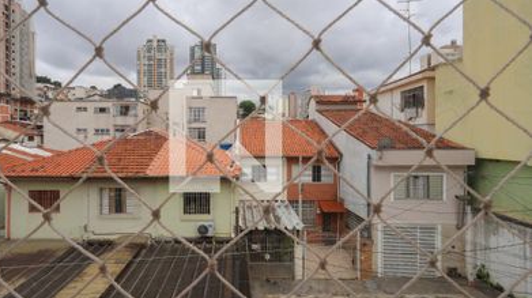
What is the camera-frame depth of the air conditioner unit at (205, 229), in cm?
580.3
